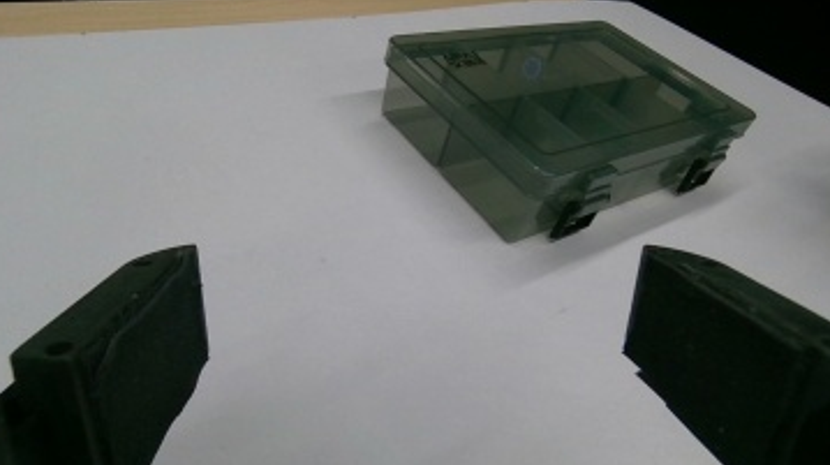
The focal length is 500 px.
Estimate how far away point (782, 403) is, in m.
0.07
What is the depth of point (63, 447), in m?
0.06
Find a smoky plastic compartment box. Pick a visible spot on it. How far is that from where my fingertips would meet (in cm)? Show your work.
Where the fingertips would meet: pixel (430, 279), depth ≈ 11.2 cm
Smoky plastic compartment box: pixel (546, 128), depth ≈ 26.6 cm
Forward = object depth - fingertip depth = 26.6 - 11.2 = 15.4 cm
Right of the fingertips ≈ 7.5 cm
Down from the fingertips ≈ -7.8 cm
Distance = sqrt(forward^2 + right^2 + down^2) = sqrt(15.4^2 + 7.5^2 + (-7.8)^2) = 18.8 cm
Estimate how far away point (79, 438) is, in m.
0.06
